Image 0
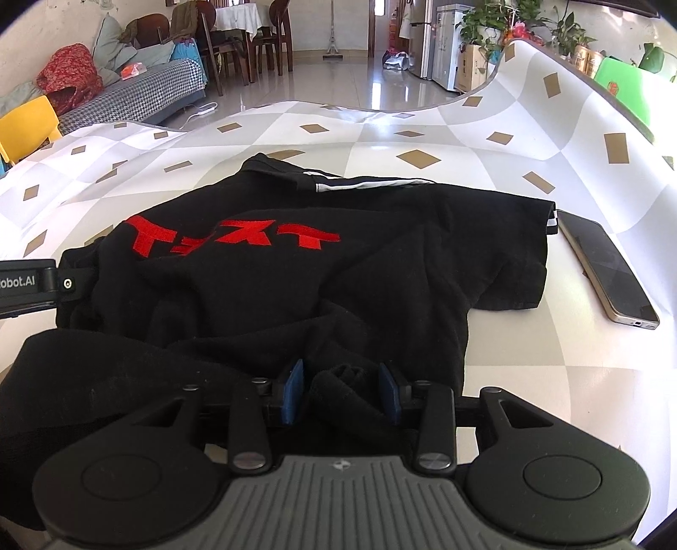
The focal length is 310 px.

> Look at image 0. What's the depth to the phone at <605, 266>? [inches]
approximately 8.7 in
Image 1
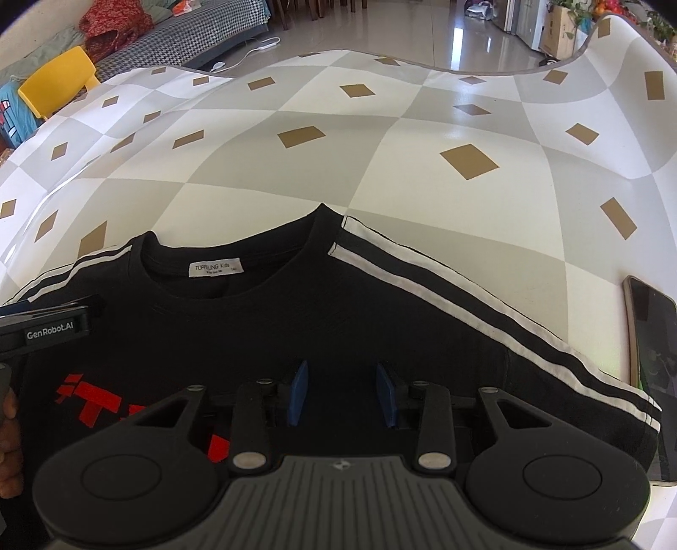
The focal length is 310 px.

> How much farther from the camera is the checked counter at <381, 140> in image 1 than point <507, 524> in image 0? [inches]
9.8 in
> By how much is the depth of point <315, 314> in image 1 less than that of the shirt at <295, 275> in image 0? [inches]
1.6 in
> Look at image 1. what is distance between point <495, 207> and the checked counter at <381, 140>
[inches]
approximately 5.2 in
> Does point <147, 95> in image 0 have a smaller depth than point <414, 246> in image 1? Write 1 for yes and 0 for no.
0
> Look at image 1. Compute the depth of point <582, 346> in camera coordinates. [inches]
approximately 6.4 in
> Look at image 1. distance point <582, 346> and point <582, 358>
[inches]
approximately 0.6 in
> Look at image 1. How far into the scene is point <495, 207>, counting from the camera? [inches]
approximately 8.9 in
